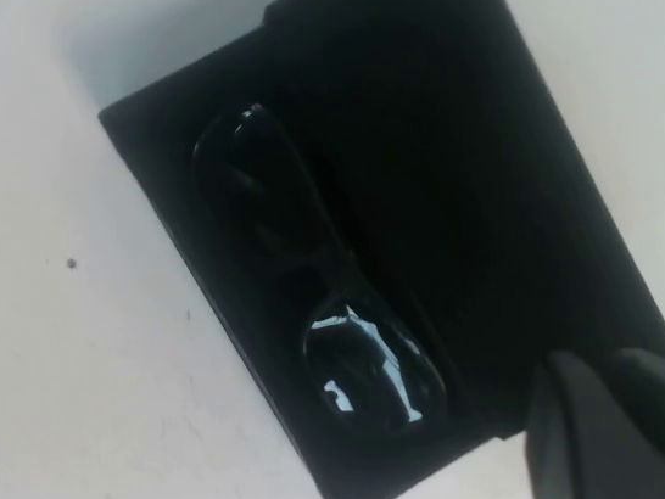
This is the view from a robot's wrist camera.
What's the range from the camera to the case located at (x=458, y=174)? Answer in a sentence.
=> It's roughly 0.251 m from the lens.
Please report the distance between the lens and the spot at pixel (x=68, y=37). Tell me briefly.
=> 0.279 m.
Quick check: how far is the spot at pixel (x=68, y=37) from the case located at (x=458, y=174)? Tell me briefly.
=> approx 0.153 m
